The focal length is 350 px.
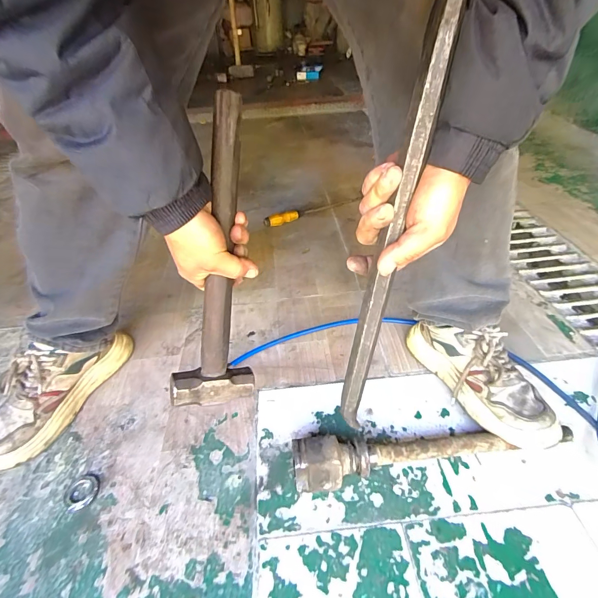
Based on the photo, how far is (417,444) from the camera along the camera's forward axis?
0.519 meters

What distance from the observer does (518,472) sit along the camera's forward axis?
52.2 centimetres

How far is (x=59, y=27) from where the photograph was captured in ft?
0.833

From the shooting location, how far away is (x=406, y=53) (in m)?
0.362

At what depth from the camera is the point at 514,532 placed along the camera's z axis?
1.508 feet

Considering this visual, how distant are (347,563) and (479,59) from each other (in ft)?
1.795

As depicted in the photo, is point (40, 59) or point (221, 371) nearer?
point (40, 59)

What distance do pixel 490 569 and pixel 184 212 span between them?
0.549 meters

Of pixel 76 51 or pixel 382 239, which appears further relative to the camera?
pixel 382 239

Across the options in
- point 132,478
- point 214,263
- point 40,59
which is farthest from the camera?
point 132,478

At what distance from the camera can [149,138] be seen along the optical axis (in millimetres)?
307

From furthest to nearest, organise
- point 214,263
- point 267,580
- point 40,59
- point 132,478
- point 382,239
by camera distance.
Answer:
point 132,478, point 267,580, point 214,263, point 382,239, point 40,59

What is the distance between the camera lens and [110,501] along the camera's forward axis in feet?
1.731

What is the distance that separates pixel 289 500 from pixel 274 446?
0.086 metres

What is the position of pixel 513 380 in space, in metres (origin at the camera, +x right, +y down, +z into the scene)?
(0.336, 0.127, 0.556)

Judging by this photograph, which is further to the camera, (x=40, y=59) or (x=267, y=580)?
(x=267, y=580)

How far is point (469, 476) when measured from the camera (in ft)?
1.697

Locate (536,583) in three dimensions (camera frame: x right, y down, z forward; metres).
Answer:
(0.280, 0.335, 0.418)

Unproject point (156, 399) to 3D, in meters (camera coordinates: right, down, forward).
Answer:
(-0.268, 0.189, 0.665)

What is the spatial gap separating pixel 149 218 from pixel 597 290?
104.3 cm

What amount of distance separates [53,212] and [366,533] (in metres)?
0.610

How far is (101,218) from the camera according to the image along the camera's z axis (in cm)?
52.1

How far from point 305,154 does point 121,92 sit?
1.843m
